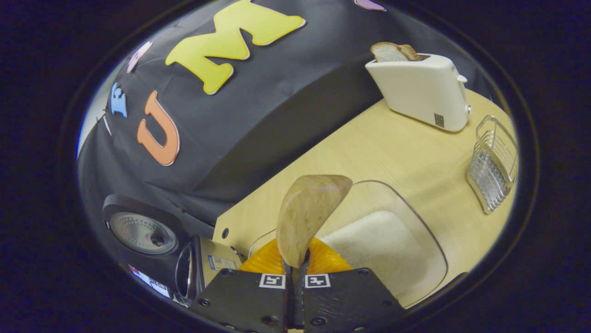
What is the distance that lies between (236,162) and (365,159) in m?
0.388

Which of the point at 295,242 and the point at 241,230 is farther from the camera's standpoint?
the point at 241,230

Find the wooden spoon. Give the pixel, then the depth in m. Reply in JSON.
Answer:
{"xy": [307, 215], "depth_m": 0.083}

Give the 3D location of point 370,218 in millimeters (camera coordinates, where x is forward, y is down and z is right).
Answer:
(189, 80, 110)

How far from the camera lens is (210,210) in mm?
647

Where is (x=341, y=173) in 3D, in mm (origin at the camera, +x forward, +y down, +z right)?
(321, 9, 101)

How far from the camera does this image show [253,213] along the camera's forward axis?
0.442m

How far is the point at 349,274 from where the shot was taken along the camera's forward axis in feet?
0.203

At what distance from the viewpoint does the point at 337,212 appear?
261 mm

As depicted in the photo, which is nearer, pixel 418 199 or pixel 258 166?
pixel 418 199

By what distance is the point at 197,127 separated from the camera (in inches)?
14.48

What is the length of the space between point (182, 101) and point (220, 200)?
499 mm

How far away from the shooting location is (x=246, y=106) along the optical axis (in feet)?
1.112

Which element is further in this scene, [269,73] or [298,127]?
[298,127]

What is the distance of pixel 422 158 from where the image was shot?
0.197 metres

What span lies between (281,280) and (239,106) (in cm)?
40.8

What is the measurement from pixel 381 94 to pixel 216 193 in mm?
736

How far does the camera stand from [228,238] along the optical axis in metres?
0.433
